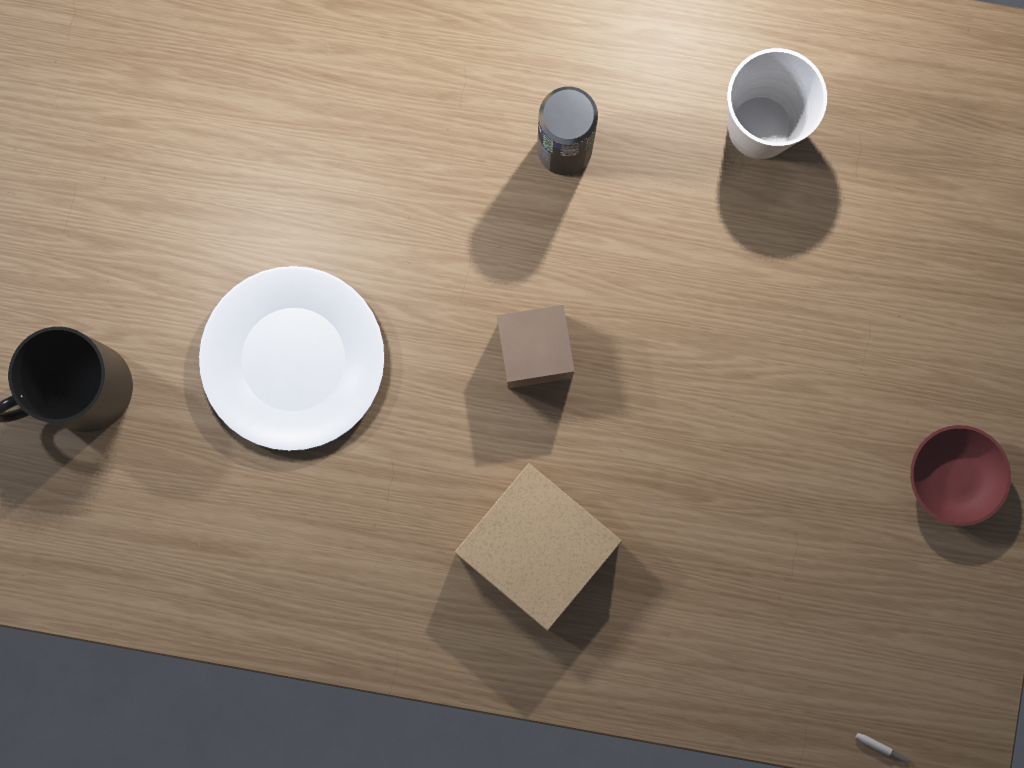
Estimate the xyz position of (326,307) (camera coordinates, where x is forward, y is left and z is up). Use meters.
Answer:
(1.675, 0.177, 0.073)

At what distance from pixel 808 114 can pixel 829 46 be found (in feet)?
0.361

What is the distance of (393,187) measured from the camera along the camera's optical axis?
1.695m

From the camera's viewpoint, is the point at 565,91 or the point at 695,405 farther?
the point at 695,405

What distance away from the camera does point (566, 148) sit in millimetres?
1581

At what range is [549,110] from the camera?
1565 mm

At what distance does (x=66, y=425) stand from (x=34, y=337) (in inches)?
3.34

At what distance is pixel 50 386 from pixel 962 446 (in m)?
0.866

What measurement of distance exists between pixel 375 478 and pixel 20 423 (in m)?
0.342

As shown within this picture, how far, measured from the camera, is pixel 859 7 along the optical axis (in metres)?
1.711

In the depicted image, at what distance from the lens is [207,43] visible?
1.710 m

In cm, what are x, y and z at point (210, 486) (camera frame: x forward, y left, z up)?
(166.7, 28.6, -9.7)

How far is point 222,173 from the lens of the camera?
1697mm

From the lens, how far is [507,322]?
1618 millimetres

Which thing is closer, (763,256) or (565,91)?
(565,91)

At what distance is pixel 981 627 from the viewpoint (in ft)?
5.414
